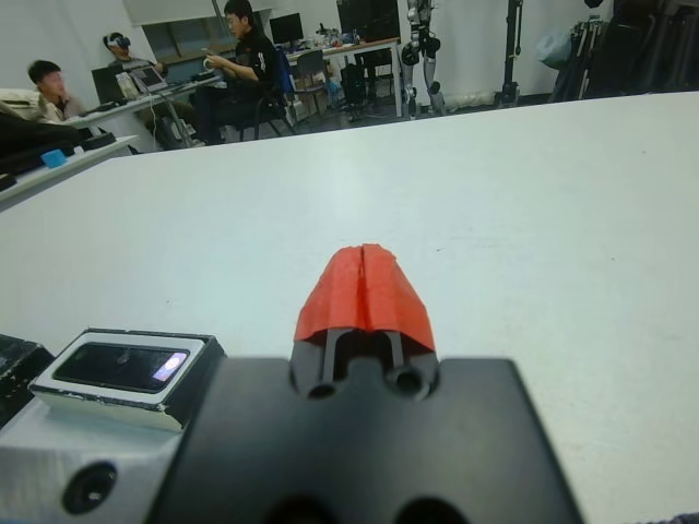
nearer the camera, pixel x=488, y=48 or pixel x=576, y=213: pixel x=576, y=213
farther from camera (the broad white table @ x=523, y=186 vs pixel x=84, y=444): broad white table @ x=523, y=186
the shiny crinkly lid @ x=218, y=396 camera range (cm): not in view
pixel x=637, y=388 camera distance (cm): 14
